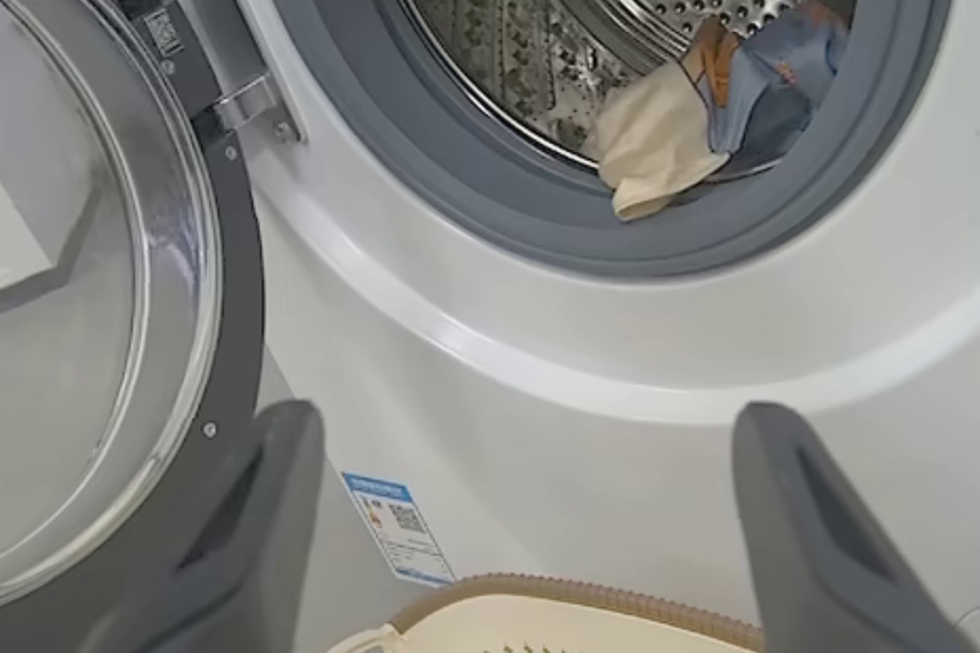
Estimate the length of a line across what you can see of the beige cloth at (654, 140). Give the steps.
Actual span ≈ 6.3 cm
Endpoints: (601, 171), (707, 111)
Apparent span = √((707 - 601)² + (171 - 111)²) = 122 px
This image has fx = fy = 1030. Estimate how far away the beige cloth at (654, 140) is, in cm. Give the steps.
Distance from the camera = focal length × actual span / apparent span = 1030 × 6.3 / 122 = 53.2 cm
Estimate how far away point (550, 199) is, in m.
0.524
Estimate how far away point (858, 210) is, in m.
0.409
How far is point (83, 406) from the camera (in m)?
0.460
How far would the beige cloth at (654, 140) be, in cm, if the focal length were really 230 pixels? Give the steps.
Distance from the camera = focal length × actual span / apparent span = 230 × 6.3 / 122 = 11.9 cm
